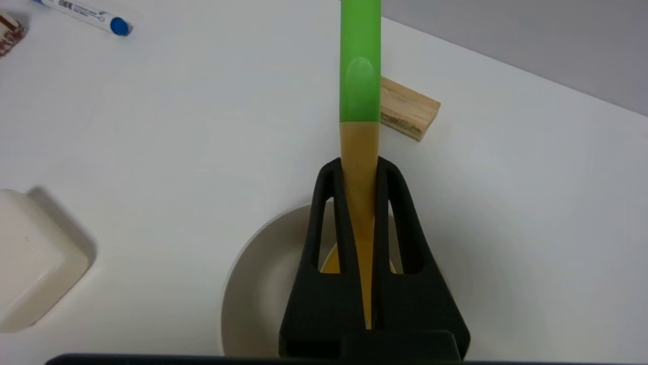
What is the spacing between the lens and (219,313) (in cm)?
15.7

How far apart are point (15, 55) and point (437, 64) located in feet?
1.345

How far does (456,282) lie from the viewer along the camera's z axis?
0.221 meters

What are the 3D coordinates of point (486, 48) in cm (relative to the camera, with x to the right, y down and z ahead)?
(14.5, -12.5, 29.8)

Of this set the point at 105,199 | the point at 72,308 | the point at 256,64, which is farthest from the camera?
the point at 256,64

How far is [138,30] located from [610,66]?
0.427 metres

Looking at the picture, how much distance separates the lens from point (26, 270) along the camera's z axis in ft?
0.675

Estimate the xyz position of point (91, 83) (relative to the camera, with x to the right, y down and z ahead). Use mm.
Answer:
(-220, -97, 307)

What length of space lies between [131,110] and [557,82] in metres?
0.378

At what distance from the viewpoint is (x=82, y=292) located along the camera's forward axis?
0.742ft

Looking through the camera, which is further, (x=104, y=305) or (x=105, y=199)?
(x=105, y=199)

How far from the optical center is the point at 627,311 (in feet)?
0.694

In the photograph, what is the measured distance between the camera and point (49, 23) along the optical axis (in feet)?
1.126

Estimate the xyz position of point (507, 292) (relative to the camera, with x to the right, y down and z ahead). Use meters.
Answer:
(0.121, 0.071, 0.218)

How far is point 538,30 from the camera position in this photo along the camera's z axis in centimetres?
26.1

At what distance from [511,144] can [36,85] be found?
428 millimetres

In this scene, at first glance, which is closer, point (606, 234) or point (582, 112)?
point (606, 234)

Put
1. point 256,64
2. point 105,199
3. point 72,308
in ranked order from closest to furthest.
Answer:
point 72,308
point 105,199
point 256,64

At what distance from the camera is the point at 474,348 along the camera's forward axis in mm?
205

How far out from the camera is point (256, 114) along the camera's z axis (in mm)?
286

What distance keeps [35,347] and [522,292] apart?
1.053ft

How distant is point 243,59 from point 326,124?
11.1 cm
